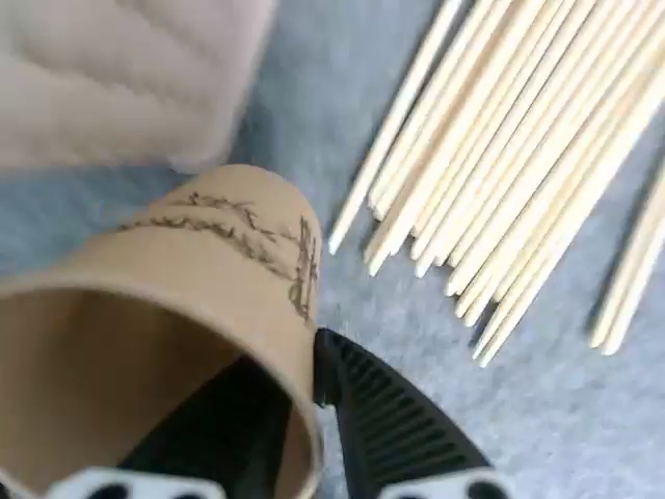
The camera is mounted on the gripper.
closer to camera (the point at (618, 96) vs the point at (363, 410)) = The point at (363, 410)
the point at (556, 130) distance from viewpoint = 20.2 cm
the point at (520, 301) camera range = 21.8 cm
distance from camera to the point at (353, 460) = 8.6 cm
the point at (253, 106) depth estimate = 20.2 cm
